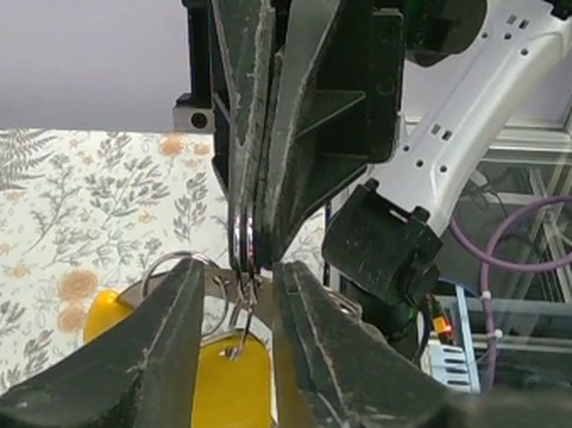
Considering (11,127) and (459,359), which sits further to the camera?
(11,127)

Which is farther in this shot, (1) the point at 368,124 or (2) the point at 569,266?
(2) the point at 569,266

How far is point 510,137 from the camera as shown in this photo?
816mm

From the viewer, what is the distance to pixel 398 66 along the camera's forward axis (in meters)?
0.21

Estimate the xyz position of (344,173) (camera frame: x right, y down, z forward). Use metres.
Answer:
(0.018, -0.013, 0.208)

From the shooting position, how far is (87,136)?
2.661 ft

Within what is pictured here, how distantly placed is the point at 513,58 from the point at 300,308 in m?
0.45

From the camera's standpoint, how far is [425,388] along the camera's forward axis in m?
0.08

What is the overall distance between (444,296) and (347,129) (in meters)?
0.47

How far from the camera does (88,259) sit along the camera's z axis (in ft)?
2.20

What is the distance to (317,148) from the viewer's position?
0.685 ft

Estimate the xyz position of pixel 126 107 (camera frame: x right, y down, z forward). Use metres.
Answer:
(-0.211, -0.141, 0.854)

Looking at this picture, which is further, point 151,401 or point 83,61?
point 83,61

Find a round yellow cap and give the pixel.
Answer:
[217, 391]

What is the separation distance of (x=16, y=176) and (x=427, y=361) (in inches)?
19.83

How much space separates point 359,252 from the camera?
20.19 inches

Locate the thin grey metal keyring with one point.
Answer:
(241, 241)

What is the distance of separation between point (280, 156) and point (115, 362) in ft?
0.27

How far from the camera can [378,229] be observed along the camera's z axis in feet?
1.68
